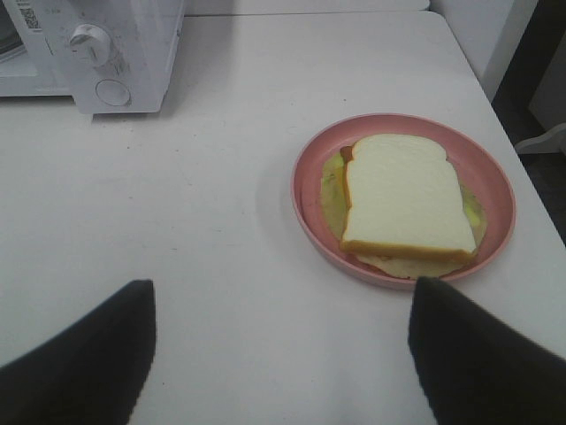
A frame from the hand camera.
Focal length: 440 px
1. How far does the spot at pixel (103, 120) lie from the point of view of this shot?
Relative to the camera, the spot at pixel (103, 120) sits at a depth of 21 in.
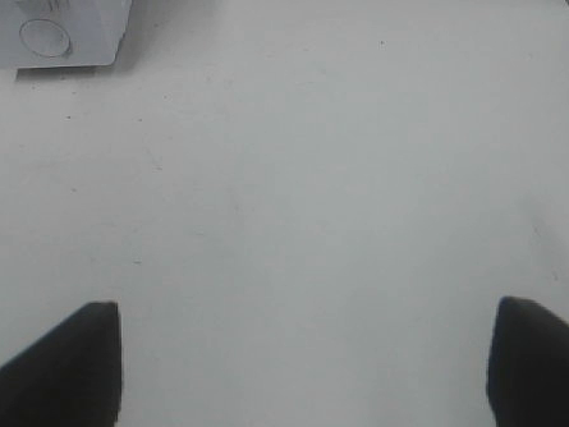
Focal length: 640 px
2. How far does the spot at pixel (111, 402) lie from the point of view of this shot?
Relative to the camera, the spot at pixel (111, 402) sits at a depth of 5 in.
